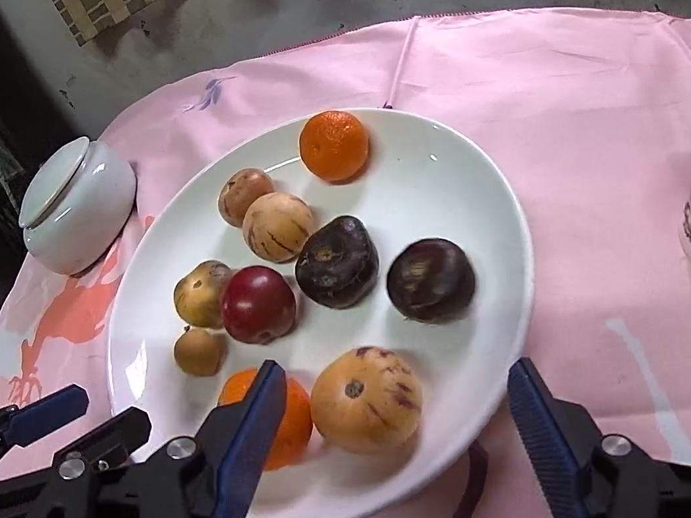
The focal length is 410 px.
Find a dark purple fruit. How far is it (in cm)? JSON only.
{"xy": [430, 279], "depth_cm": 18.2}
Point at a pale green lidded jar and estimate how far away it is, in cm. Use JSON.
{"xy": [75, 205], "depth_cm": 26.6}
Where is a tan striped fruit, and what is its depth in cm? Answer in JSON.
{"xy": [366, 400], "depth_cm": 14.7}
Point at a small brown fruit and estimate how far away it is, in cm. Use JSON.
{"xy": [199, 352], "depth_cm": 19.2}
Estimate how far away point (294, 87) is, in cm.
33.8
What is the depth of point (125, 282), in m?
0.231
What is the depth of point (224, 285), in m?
0.208
